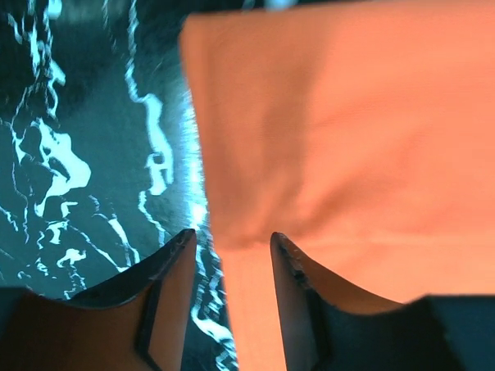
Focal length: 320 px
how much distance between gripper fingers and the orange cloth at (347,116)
0.077 m.
